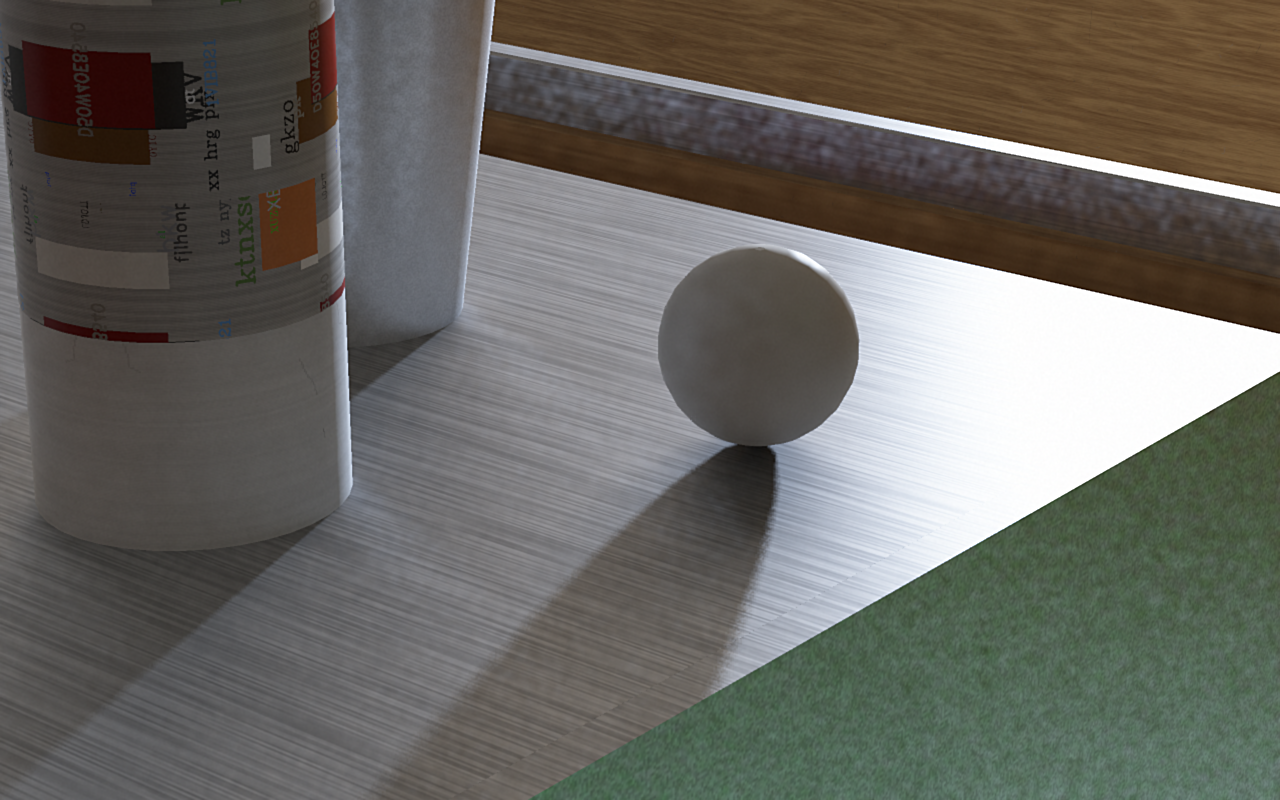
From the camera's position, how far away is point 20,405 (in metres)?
0.581

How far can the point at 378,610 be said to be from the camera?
486 mm

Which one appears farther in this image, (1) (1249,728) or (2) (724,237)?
(2) (724,237)

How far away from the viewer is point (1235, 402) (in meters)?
0.585

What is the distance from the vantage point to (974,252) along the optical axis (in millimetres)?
811

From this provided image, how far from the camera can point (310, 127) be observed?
0.499 metres

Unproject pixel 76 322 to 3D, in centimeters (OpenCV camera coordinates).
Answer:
(-10.0, -1.4, 49.9)

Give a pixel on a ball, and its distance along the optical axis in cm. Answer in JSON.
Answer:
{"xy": [758, 345], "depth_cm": 53.5}

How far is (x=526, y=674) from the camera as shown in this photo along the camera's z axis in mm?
463

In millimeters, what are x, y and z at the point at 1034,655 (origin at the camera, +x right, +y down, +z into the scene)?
(76, 49, 539)

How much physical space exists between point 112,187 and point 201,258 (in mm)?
20

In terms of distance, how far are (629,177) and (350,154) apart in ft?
0.982

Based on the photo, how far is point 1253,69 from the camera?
370.0cm

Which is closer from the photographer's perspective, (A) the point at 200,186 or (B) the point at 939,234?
(A) the point at 200,186

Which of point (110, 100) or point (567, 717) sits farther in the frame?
point (110, 100)

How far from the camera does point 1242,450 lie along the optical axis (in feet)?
1.945

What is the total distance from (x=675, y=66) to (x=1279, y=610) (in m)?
3.802

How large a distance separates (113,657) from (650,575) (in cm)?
9.6
